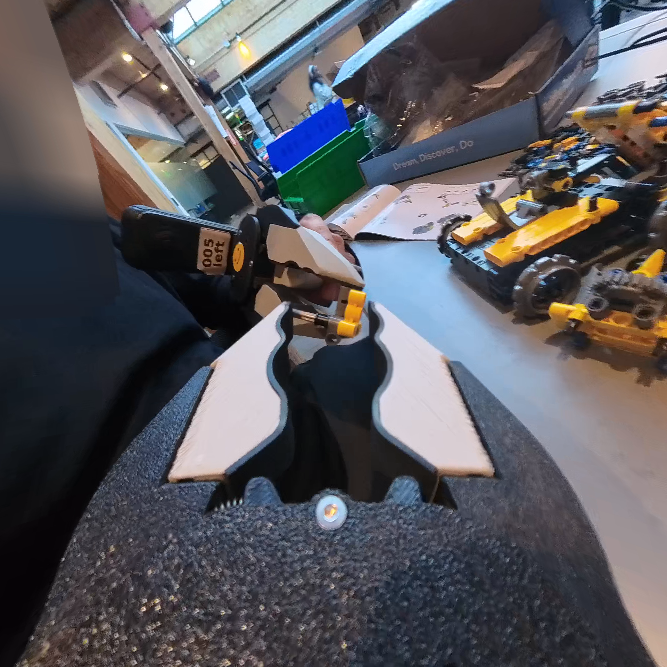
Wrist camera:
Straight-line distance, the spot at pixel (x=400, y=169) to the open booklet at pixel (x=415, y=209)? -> My estimate is 18.2 cm.
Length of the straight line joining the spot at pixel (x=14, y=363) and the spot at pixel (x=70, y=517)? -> ~9.7 cm
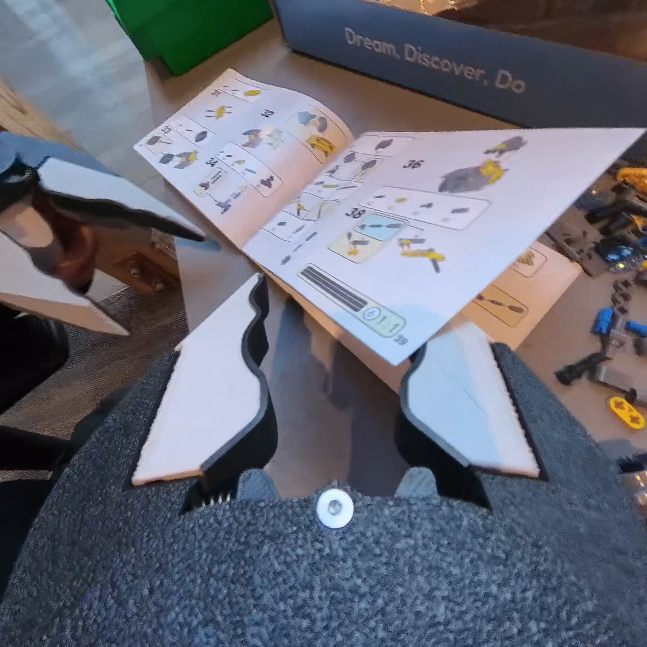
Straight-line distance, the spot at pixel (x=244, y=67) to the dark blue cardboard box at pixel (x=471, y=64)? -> My estimate is 23.1 cm.
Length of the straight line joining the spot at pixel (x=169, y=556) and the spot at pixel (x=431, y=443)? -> ~4.9 cm
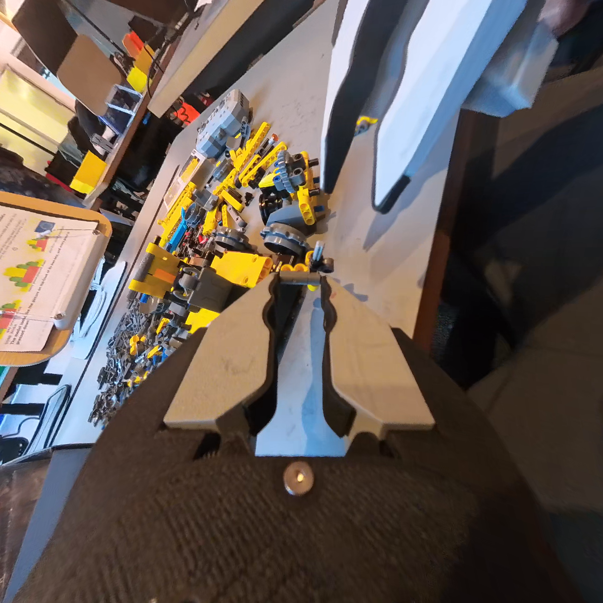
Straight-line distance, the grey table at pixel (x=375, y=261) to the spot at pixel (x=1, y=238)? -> My estimate is 66.8 cm.
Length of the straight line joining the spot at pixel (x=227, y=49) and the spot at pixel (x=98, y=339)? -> ~62.7 cm
